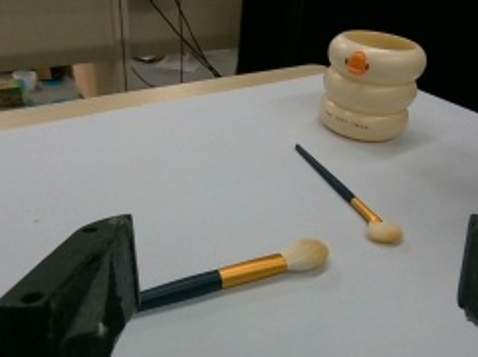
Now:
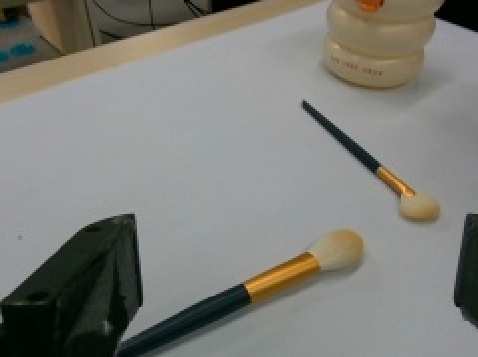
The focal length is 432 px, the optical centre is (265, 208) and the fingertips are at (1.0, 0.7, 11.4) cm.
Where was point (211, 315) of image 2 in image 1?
[185, 291]
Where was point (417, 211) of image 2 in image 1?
[383, 234]
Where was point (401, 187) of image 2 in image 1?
[371, 215]
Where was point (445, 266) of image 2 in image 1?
[404, 280]
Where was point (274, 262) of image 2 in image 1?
[247, 258]
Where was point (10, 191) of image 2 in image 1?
[34, 187]
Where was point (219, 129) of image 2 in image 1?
[219, 159]
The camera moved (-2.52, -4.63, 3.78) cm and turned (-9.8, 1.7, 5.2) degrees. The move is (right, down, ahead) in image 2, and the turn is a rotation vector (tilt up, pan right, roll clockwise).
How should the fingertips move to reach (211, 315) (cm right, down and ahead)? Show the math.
In image 1: (185, 291)
Lens distortion: small
Without the rotation = (185, 291) rotated by (9.8, -1.7, -5.2) degrees = (178, 224)
Parallax in y = 224 − 315 = -91 px
Pixels from centre = 224 − 208 = 16 px
Depth = (focal length × move down − pixels from centre × move ahead) / parallax = (432 × (-4.63) − 16 × 3.78) / (-91) = (-2000.16 − 60.48) / (-91) = -2060.64 / (-91) = 22.6 cm
Right of the camera = (x − centre x) × depth / focal length = (211 − 265) × 22.6 / 432 = -2.8 cm
Down from the camera = (y − centre y) × depth / focal length = (315 − 208) × 22.6 / 432 = 5.6 cm
Offset = (right, down, depth) − fingertips = (-2.8, 5.6, 22.6) − (1.0, 0.7, 11.4) = (-3.8, 4.9, 11.2) cm
Between the fingers? no
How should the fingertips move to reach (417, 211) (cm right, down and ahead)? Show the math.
In image 1: (383, 234)
Lens distortion: small
Without the rotation = (383, 234) rotated by (9.8, -1.7, -5.2) degrees = (369, 150)
Parallax in y = 150 − 211 = -61 px
Pixels from centre = 150 − 208 = -58 px
Depth = (focal length × move down − pixels from centre × move ahead) / parallax = (432 × (-4.63) − (-58) × 3.78) / (-61) = (-2000.16 − (-219.24)) / (-61) = -1780.92 / (-61) = 29.2 cm
Right of the camera = (x − centre x) × depth / focal length = (417 − 265) × 29.2 / 432 = 10.3 cm
Down from the camera = (y − centre y) × depth / focal length = (211 − 208) × 29.2 / 432 = 0.2 cm
Offset = (right, down, depth) − fingertips = (10.3, 0.2, 29.2) − (1.0, 0.7, 11.4) = (9.3, -0.5, 17.8) cm
Between the fingers? no
